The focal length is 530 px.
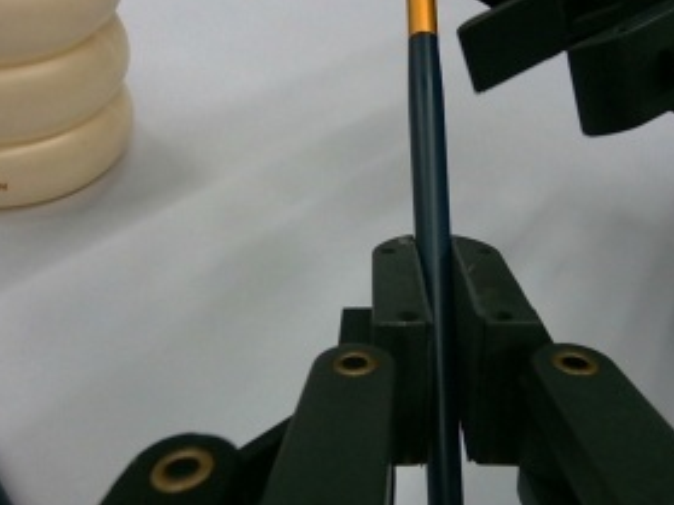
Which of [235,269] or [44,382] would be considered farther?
[235,269]

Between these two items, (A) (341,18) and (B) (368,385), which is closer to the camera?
(B) (368,385)

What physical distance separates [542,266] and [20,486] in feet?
0.783

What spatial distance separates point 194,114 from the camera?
0.955ft

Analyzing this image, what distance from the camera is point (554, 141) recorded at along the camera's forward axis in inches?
14.23

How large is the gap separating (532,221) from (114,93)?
22.3 cm

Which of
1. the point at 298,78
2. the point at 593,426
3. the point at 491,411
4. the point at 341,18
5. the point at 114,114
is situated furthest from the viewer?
the point at 341,18

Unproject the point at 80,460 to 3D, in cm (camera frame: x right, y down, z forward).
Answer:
(-7.8, 6.4, 17.0)

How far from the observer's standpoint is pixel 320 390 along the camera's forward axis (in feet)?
0.211

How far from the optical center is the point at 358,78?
0.355 m

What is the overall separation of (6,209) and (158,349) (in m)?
0.091

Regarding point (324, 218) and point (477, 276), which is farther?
point (324, 218)

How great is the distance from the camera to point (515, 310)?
0.251ft

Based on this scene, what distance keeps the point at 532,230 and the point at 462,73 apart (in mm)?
163

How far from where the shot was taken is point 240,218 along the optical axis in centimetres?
25.0

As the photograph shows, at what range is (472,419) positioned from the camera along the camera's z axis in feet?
0.259

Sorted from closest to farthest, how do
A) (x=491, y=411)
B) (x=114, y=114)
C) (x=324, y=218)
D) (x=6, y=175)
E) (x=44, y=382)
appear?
(x=491, y=411) < (x=44, y=382) < (x=6, y=175) < (x=114, y=114) < (x=324, y=218)

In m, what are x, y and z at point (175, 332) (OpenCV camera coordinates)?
(-0.060, 0.030, 0.205)

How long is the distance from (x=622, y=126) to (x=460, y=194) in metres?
0.180

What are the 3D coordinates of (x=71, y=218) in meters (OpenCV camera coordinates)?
(-0.110, -0.014, 0.230)

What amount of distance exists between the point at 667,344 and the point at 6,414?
28.7 centimetres

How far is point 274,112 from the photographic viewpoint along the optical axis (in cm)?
30.9

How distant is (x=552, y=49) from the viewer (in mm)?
182
